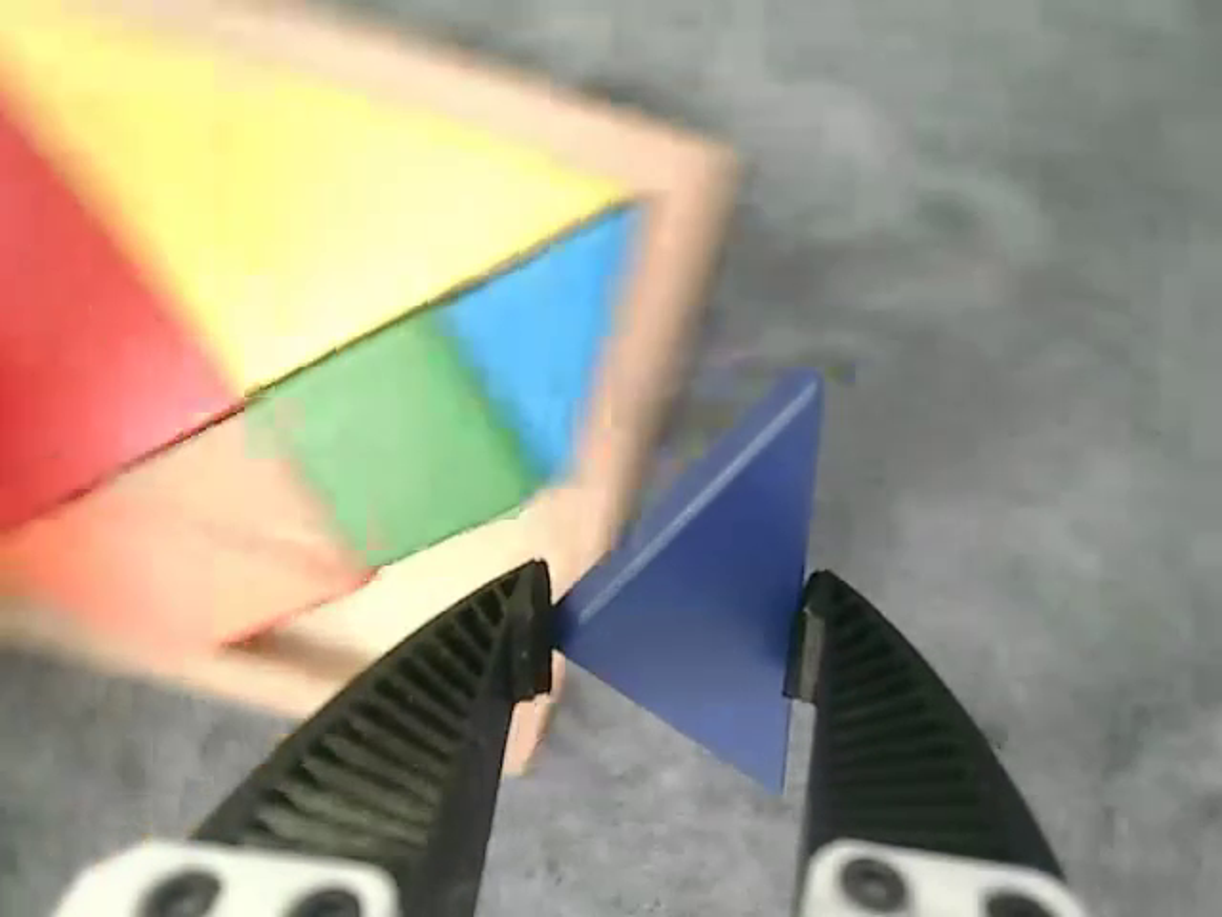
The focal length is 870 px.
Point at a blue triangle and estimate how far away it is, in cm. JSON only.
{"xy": [680, 619], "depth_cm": 11.9}
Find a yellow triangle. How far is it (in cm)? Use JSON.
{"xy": [302, 209], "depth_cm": 13.3}
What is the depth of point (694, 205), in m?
0.131
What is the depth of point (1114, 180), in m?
0.137
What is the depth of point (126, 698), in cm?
18.2
